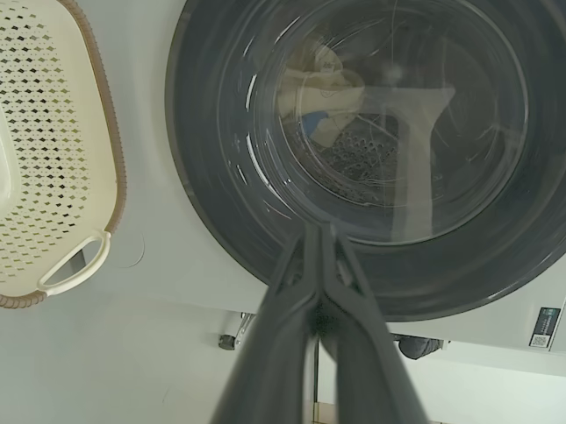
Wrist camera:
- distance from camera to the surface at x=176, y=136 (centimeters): 48.1
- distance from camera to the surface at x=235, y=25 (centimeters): 42.4
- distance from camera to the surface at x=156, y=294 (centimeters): 64.8
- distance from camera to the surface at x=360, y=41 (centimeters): 47.2
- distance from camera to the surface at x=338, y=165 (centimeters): 53.5
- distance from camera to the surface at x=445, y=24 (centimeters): 40.5
